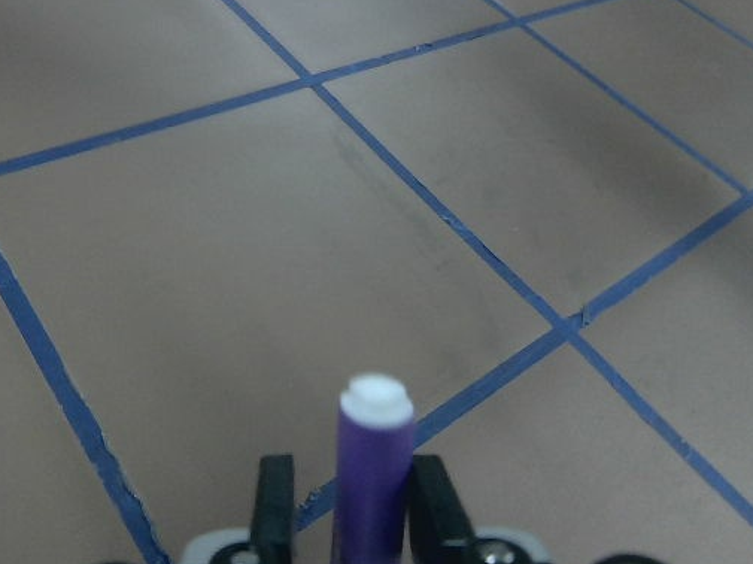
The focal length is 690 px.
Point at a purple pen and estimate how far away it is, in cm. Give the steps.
Position in the image: (375, 436)
Opposite edges: (337, 488), (404, 492)
Span in the image = √((404 − 337)² + (492 − 488)²) = 67 px
Actual span ≈ 1.4 cm
Distance = focal length × actual span ÷ span in the image = 690 × 1.4 ÷ 67 = 14.4 cm
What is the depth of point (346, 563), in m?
0.149
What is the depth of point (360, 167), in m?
0.440
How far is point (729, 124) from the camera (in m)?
0.572
